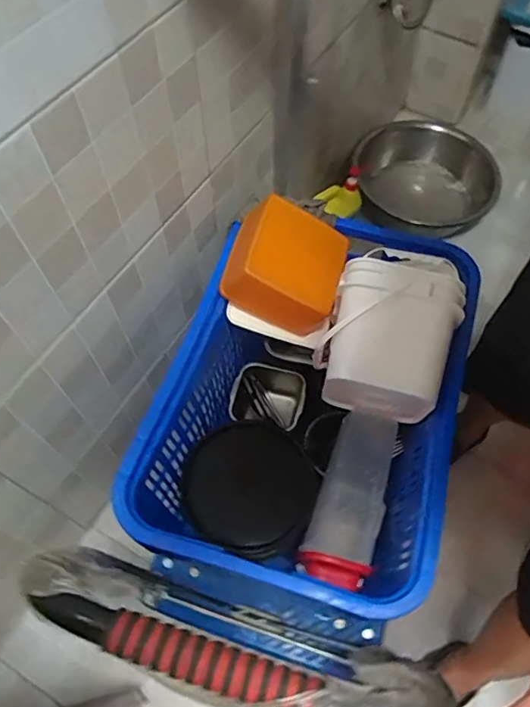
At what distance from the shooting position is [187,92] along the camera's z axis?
2.615ft

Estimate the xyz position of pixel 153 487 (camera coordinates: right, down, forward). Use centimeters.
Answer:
(-17.8, 21.7, 85.2)

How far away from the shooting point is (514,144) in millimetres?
1860

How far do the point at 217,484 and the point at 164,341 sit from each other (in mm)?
316

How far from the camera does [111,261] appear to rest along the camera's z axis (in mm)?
831

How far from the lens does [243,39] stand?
2.864 feet

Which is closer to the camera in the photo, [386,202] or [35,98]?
[35,98]

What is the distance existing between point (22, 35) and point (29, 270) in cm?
26.6

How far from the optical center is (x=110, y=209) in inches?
30.55

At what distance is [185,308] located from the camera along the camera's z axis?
110.6 centimetres

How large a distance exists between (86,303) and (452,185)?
4.224 feet

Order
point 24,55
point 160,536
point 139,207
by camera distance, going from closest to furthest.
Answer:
1. point 24,55
2. point 160,536
3. point 139,207

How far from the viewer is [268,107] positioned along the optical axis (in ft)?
3.419

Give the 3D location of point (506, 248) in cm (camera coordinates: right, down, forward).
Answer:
(87.1, -37.8, 186.4)

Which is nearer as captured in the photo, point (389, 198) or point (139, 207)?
point (139, 207)

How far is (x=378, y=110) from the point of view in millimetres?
1508

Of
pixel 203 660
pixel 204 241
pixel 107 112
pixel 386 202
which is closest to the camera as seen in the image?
pixel 203 660

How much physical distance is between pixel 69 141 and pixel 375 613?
2.309 feet

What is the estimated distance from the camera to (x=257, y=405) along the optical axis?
1.061 meters

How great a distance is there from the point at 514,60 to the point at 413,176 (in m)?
0.511

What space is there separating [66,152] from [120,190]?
0.422ft

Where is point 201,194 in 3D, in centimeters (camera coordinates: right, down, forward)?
(-11.3, -28.8, 96.8)
